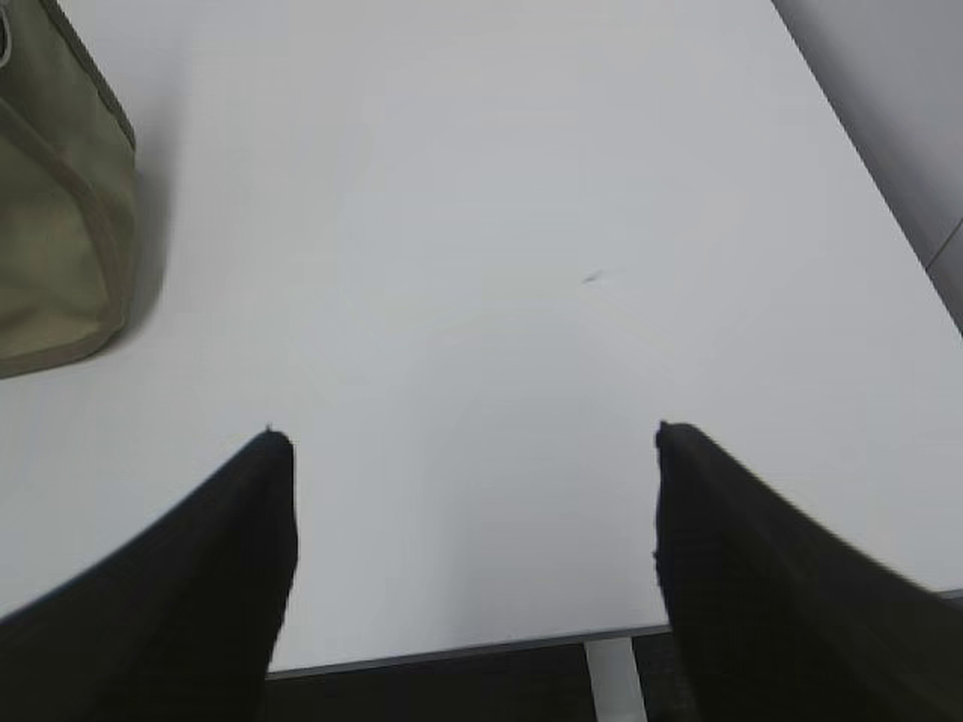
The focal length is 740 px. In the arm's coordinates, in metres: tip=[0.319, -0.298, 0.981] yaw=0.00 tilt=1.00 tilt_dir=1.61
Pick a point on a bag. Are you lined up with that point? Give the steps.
Bag: pixel (60, 211)
Where the gripper would land if lowered vertically: (501, 678)
Gap right in the image: about -0.201 m
Gap up in the image: about 0.199 m
Image right, in the arm's axes = (cos(yaw), sin(yaw)) = (cos(0.00), sin(0.00)) = (1.000, 0.000)
Image up, in the arm's axes = (-sin(yaw), cos(yaw)) = (0.000, 1.000)
Move = gap right * image right + gap up * image up = -0.201 * (1.000, 0.000) + 0.199 * (0.000, 1.000) = (-0.201, 0.199) m
Goal = tip + move = (0.319, -0.298) + (-0.201, 0.199) = (0.118, -0.099) m
Distance to move = sqrt((-0.201)^2 + 0.199^2) = 0.283 m
Lined up (within 0.02 m)? 0.283 >= 0.02, so no
